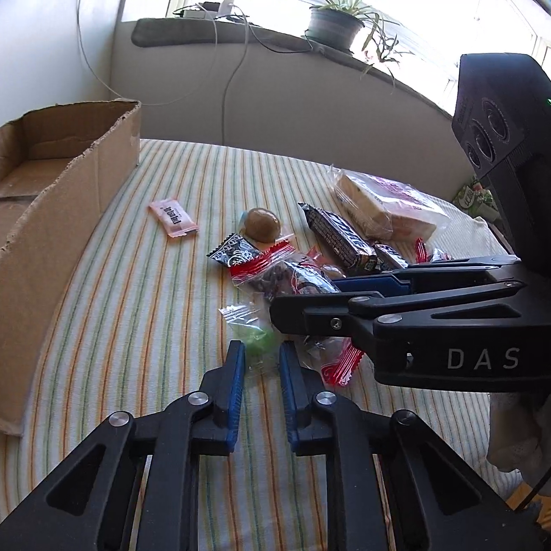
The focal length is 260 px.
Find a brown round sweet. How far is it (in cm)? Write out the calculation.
Location: (261, 224)
Edges: (244, 220), (280, 229)
Span in pixels = sqrt((280 - 244)^2 + (229 - 220)^2) = 37 px
Real span ≈ 2.6 cm
Depth = focal length * real span / span in pixels = 260 * 2.6 / 37 = 18.3 cm
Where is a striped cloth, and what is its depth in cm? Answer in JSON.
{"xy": [143, 289], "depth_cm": 13.6}
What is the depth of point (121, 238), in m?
0.154
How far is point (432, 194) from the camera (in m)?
0.769
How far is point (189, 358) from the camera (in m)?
0.117
